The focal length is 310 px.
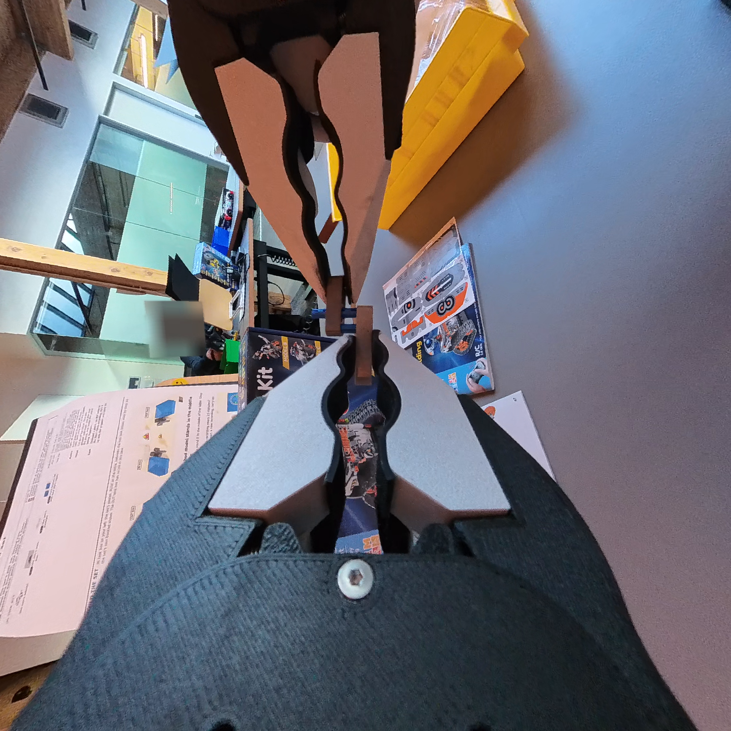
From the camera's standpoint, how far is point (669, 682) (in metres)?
0.201

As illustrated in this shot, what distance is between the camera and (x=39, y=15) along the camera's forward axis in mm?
4170

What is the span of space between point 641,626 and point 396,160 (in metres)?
0.519

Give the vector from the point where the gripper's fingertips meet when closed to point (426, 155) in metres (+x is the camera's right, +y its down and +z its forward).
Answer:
(0.083, -0.267, 0.259)

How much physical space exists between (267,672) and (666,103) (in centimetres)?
38.4

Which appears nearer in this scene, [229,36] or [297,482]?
[297,482]

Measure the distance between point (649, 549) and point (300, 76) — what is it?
0.353 m

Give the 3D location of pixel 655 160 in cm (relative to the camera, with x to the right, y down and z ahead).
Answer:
(21.8, -15.4, 23.1)

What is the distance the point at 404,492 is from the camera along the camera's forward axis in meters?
0.069

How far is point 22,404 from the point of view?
343.0 centimetres

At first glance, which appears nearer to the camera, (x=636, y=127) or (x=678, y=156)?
(x=678, y=156)

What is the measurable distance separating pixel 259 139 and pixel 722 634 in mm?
367

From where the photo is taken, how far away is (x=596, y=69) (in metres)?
0.273

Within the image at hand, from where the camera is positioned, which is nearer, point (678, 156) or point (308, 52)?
point (308, 52)

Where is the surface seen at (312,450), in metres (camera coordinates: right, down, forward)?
(-0.013, 0.022, 0.078)

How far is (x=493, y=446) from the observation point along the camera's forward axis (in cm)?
7.8

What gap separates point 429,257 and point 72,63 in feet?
25.007

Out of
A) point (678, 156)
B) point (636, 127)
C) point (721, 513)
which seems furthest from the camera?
point (636, 127)

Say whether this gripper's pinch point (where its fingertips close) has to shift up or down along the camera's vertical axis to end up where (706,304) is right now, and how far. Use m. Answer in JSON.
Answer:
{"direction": "up", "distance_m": 0.026}

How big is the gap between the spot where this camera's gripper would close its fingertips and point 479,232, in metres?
0.294

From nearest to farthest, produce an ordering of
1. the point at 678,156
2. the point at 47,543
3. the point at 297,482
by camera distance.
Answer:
the point at 297,482, the point at 678,156, the point at 47,543

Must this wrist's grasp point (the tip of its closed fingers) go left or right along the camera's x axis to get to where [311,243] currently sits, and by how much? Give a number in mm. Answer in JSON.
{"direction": "left", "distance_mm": 24}

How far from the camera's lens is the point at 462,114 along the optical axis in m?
0.367

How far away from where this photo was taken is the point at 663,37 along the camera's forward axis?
23.4cm

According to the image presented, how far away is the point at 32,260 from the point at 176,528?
3.519 metres

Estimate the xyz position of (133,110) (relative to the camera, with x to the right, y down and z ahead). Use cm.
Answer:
(-378.1, -415.3, 498.9)

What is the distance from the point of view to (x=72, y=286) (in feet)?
12.162
